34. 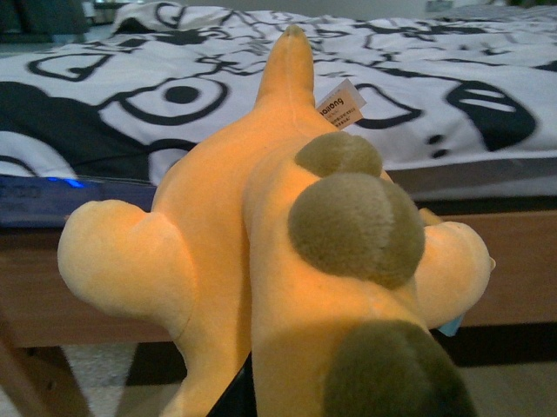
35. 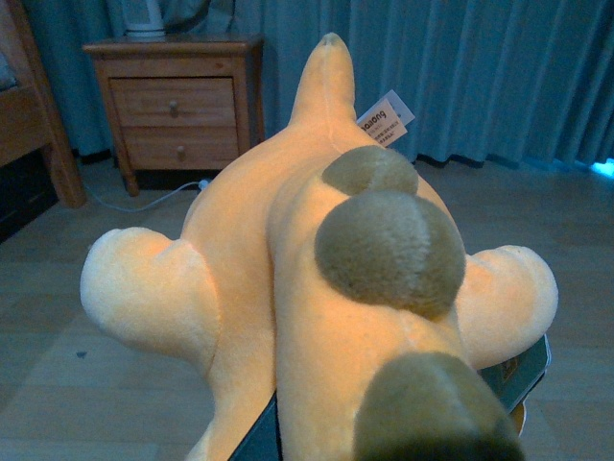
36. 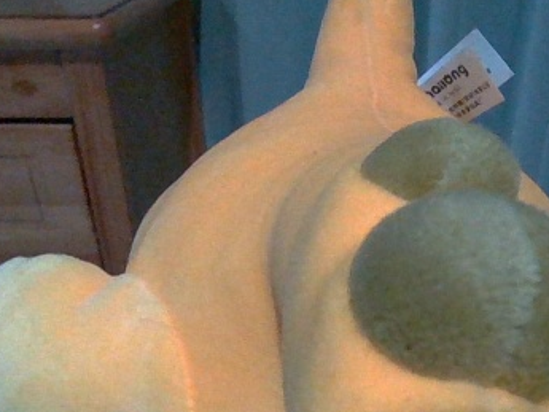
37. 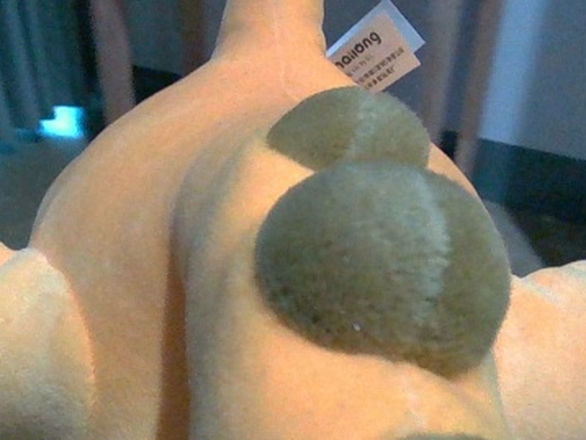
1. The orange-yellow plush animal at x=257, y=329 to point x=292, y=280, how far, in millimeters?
7 mm.
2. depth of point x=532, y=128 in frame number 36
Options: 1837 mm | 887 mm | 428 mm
887 mm
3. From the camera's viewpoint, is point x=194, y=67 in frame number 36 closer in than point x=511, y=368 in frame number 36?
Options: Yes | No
No
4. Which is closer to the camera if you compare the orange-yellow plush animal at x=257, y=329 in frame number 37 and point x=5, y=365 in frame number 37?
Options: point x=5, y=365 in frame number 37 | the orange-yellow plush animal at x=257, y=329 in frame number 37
the orange-yellow plush animal at x=257, y=329 in frame number 37
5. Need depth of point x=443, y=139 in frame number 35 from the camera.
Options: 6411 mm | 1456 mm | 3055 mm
1456 mm
